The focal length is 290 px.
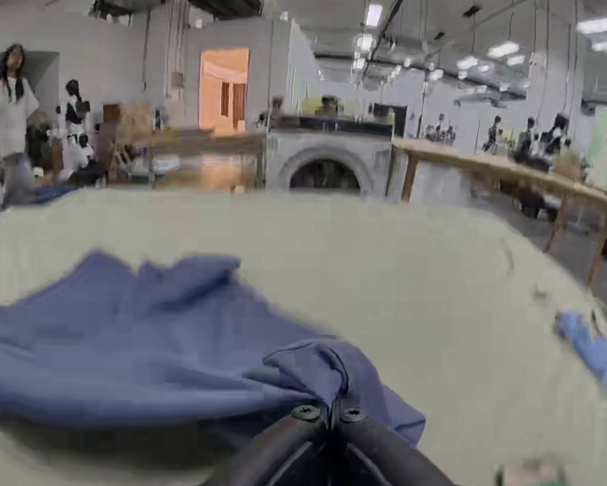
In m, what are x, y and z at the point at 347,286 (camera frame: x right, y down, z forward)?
(0.067, 0.066, 0.436)

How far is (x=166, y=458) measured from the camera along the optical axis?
0.592 feet

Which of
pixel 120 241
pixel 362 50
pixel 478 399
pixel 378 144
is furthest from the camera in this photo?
pixel 362 50

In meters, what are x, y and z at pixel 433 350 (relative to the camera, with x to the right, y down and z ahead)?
(0.157, 0.128, 0.309)

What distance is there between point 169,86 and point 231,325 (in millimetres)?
6450

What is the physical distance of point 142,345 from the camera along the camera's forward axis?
0.897 ft

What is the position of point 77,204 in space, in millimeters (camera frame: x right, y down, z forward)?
(-803, -153, 826)

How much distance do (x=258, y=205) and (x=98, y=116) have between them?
5.405 meters

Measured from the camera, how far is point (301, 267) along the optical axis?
484 mm

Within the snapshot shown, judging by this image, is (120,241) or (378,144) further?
(378,144)

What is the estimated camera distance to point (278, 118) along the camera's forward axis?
1262 mm

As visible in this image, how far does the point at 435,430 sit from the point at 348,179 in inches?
49.36

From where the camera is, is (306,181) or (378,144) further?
(306,181)

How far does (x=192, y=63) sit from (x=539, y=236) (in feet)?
22.667

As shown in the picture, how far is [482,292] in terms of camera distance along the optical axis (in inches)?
16.88

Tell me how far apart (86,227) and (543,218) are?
4430mm

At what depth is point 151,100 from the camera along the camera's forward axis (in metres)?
5.068

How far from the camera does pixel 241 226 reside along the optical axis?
650 millimetres

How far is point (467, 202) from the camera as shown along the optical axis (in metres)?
3.502

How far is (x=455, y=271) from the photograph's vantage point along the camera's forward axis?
1.614 feet

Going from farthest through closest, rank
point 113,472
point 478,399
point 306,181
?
point 306,181
point 478,399
point 113,472

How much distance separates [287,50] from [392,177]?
5406 millimetres

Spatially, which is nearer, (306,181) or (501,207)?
(306,181)
